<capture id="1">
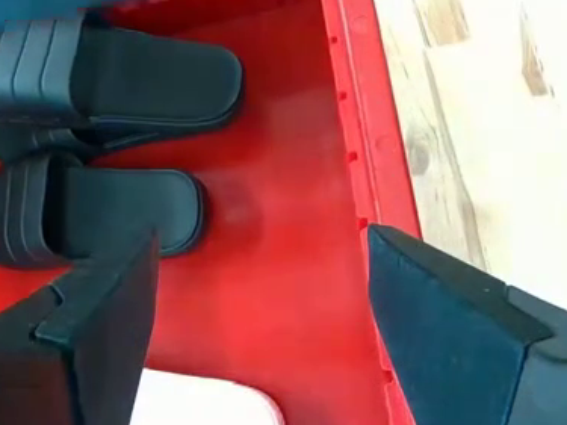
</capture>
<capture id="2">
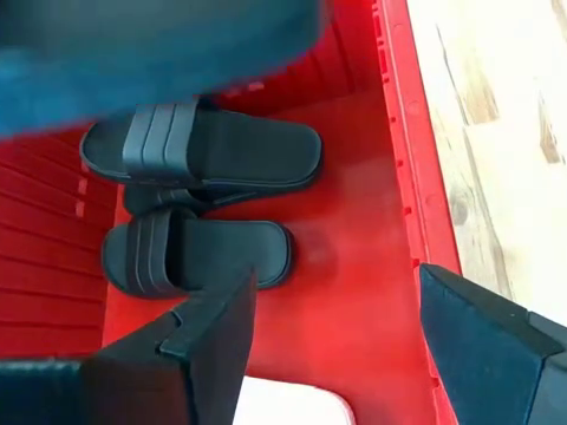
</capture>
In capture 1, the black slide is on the left.
